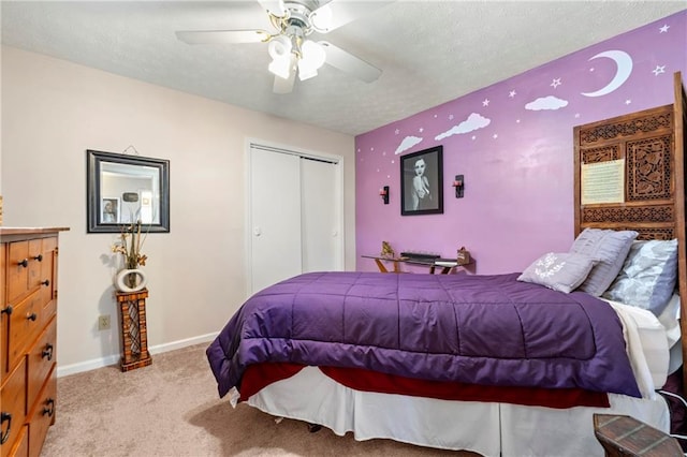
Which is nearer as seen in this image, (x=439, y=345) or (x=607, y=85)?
(x=439, y=345)

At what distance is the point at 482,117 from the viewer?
8.57 ft

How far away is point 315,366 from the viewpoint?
1394 millimetres

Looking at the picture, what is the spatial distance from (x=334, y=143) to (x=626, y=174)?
289 centimetres

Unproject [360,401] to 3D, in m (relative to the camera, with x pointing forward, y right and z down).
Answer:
(1.35, 0.08, 0.85)

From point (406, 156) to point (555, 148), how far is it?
1.47 metres

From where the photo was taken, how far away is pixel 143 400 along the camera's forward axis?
5.78ft

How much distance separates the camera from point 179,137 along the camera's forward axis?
261 centimetres

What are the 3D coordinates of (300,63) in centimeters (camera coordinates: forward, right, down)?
(160, -25, -95)

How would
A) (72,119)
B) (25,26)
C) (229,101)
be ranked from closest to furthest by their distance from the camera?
(25,26) → (72,119) → (229,101)

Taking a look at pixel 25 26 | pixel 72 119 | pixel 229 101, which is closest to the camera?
pixel 25 26

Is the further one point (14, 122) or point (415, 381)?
point (14, 122)

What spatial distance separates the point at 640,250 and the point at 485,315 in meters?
1.02

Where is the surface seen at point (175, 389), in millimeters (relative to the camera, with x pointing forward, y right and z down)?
(1887, -1141, 1097)

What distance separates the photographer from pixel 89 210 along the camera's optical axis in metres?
2.20

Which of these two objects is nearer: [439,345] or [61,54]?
[439,345]

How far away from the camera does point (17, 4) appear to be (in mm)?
1607

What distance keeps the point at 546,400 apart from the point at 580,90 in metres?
2.15

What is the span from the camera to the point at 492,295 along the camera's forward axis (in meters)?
1.39

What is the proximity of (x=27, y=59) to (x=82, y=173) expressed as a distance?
0.83m

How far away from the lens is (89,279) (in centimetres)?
221

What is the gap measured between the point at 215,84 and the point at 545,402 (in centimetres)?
314

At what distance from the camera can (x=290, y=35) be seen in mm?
1546
